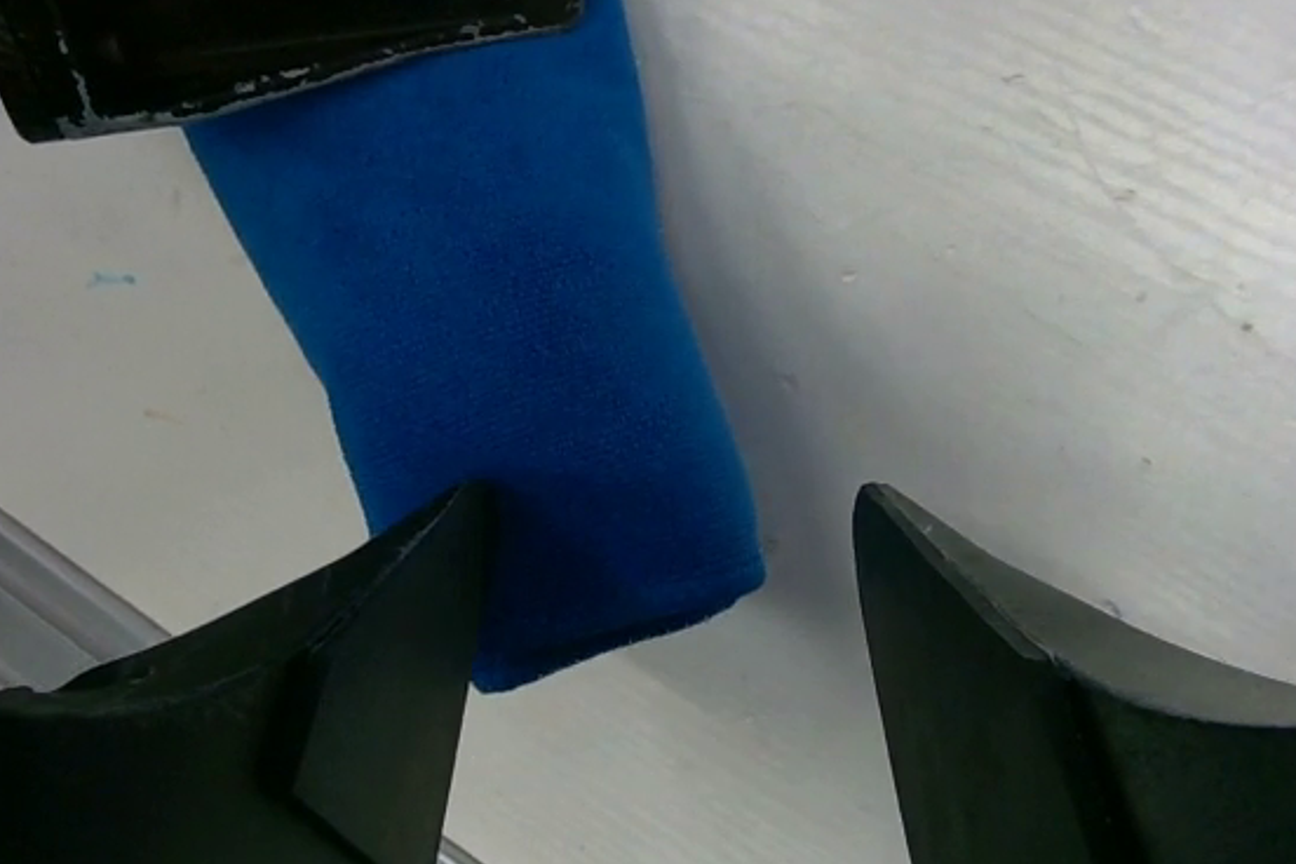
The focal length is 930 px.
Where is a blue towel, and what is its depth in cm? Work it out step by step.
Location: (442, 217)
Opposite edges: (300, 345), (651, 181)
Size in pixels = sqrt((651 - 300)^2 + (345 - 181)^2) = 387 px
Actual size: about 6.8 cm
Distance = focal length * actual size / size in pixels = 930 * 6.8 / 387 = 16.3 cm
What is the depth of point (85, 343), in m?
0.248
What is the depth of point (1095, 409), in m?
0.177
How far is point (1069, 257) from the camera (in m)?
0.175
